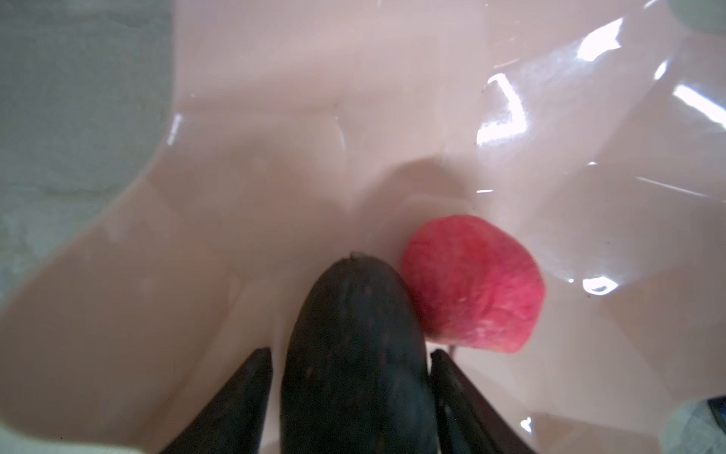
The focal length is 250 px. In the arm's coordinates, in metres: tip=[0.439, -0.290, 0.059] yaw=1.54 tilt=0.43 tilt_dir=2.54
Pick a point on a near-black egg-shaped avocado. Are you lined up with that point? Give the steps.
Near-black egg-shaped avocado: pixel (354, 354)
Where the gripper would land: (347, 366)
Offset right in the image ≈ -0.002 m
Offset up in the image ≈ 0.016 m
Image right, in the arm's axes = (cos(yaw), sin(yaw)) = (cos(1.54), sin(1.54)) = (0.031, 1.000)
Image up, in the arm's axes = (-sin(yaw), cos(yaw)) = (-1.000, 0.031)
Move = offset right × image right + offset up × image up = -0.002 × (0.031, 1.000) + 0.016 × (-1.000, 0.031) = (-0.016, -0.002) m
Target = tip + move = (0.439, -0.290) + (-0.016, -0.002) = (0.423, -0.292) m
Length of the move = √((-0.016)² + (-0.002)²) = 0.016 m
Lined up (within 0.02 m)? 0.016 < 0.02, so yes
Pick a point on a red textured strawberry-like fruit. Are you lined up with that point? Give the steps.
Red textured strawberry-like fruit: pixel (471, 286)
Where the gripper would land: (347, 366)
Offset right in the image ≈ 0.041 m
Offset up in the image ≈ 0.030 m
Image right, in the arm's axes = (cos(yaw), sin(yaw)) = (cos(1.54), sin(1.54)) = (0.031, 1.000)
Image up, in the arm's axes = (-sin(yaw), cos(yaw)) = (-1.000, 0.031)
Move = offset right × image right + offset up × image up = 0.041 × (0.031, 1.000) + 0.030 × (-1.000, 0.031) = (-0.029, 0.042) m
Target = tip + move = (0.439, -0.290) + (-0.029, 0.042) = (0.410, -0.248) m
Length of the move = √((-0.029)² + 0.042²) = 0.051 m
Lined up (within 0.02 m)? 0.051 ≥ 0.02, so no
